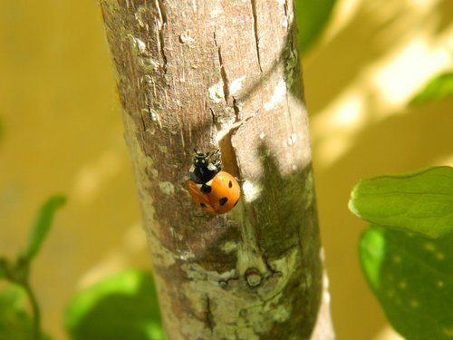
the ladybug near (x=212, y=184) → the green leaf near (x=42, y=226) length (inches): 2.0
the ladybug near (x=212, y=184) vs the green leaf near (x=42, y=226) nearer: ladybug
